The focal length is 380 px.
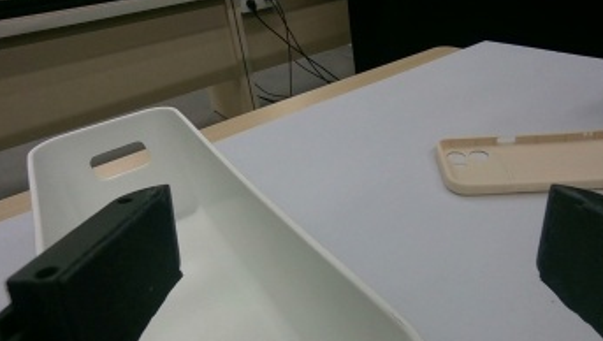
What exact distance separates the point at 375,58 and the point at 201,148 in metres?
1.418

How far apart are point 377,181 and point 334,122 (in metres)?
0.139

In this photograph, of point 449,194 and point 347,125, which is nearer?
point 449,194

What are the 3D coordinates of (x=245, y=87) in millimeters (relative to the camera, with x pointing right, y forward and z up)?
(-266, 1858, 401)

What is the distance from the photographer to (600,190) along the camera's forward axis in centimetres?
28.9

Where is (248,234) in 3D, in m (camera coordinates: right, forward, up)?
(-0.031, 0.231, -0.038)

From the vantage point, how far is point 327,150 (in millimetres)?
403

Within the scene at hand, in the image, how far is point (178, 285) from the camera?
10.46 inches

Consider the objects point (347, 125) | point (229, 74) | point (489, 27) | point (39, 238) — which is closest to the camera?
point (39, 238)

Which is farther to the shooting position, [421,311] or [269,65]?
[269,65]

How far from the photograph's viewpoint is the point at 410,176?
0.343 metres

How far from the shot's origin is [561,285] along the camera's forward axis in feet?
0.261

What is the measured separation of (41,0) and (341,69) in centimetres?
179.8

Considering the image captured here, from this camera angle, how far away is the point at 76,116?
5.259ft

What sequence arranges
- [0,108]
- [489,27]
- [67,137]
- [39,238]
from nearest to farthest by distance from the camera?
1. [39,238]
2. [67,137]
3. [489,27]
4. [0,108]

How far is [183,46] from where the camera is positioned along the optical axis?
1.671 metres

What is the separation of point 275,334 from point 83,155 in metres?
0.186

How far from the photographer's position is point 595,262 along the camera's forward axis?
7.0 centimetres

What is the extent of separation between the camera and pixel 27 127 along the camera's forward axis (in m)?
1.529

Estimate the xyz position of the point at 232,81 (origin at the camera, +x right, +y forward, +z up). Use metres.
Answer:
(-0.327, 1.872, 0.429)

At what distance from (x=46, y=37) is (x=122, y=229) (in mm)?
1711

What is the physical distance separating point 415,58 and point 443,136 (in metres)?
0.339
